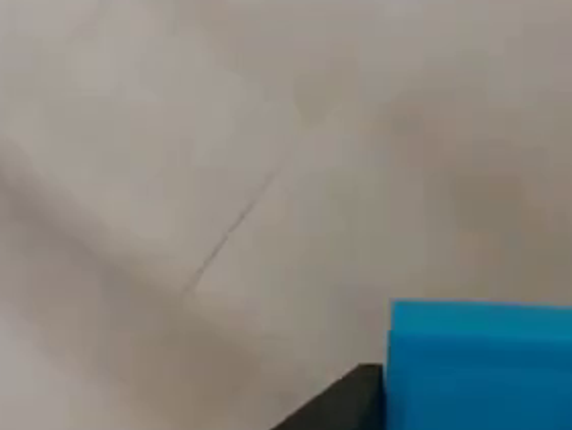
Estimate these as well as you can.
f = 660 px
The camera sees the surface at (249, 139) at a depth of 13.5 cm.
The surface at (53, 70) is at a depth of 13.7 cm.
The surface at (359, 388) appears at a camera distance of 9.3 cm.
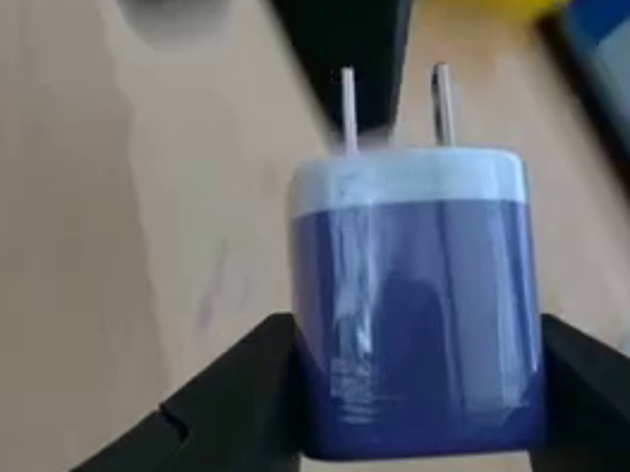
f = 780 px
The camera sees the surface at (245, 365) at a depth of 8.8 cm.
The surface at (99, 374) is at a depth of 18.7 cm.
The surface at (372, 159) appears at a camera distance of 9.2 cm.
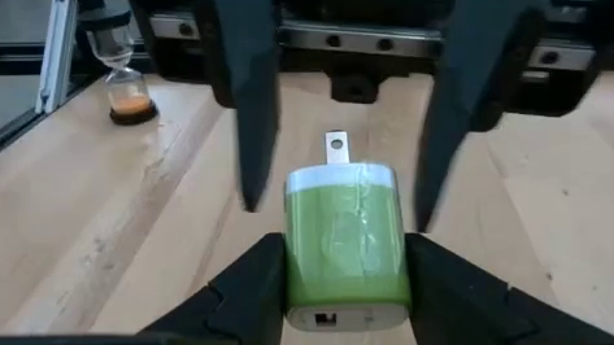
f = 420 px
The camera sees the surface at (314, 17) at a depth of 16.5 cm.
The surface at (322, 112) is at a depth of 42.0 cm.
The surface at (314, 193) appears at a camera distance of 10.2 cm.
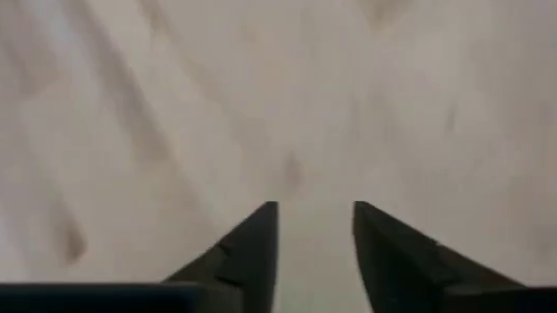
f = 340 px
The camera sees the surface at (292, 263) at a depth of 26.0 cm.
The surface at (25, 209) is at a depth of 26.6 cm.
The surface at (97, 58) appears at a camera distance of 27.7 cm.
